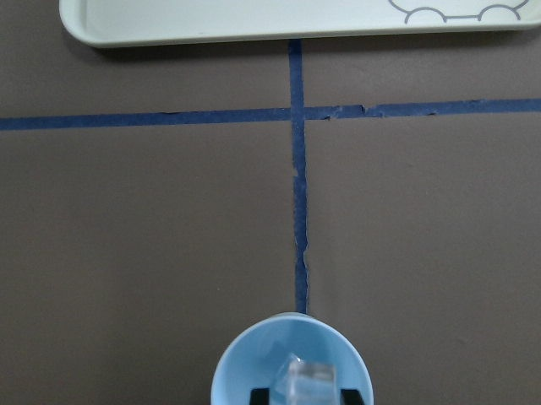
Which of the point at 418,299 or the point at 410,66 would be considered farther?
the point at 410,66

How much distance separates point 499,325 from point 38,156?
0.352 meters

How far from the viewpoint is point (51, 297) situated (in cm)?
28.1

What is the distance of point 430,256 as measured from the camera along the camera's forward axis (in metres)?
0.272

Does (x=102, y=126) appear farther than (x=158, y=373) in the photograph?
Yes

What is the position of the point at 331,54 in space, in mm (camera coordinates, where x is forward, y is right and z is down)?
(294, 45, -110)

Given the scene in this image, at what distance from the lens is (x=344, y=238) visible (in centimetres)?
27.6

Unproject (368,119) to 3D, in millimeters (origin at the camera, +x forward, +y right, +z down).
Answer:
(286, 71, -60)

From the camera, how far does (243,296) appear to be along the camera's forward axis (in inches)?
10.79

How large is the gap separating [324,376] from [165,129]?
0.205 metres

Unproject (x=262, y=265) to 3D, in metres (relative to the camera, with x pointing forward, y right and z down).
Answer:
(0.276, -0.006, 0.045)

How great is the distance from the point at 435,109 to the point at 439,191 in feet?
0.200

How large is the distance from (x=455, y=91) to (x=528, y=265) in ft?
0.436

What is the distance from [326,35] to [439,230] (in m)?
0.164

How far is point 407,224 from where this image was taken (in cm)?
27.5

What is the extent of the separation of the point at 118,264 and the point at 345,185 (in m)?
0.173

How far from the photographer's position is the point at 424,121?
0.931ft

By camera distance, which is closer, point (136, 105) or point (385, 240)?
point (385, 240)

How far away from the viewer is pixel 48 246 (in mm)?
285

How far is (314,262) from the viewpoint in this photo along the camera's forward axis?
0.275 m

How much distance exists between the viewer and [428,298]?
26.8 cm
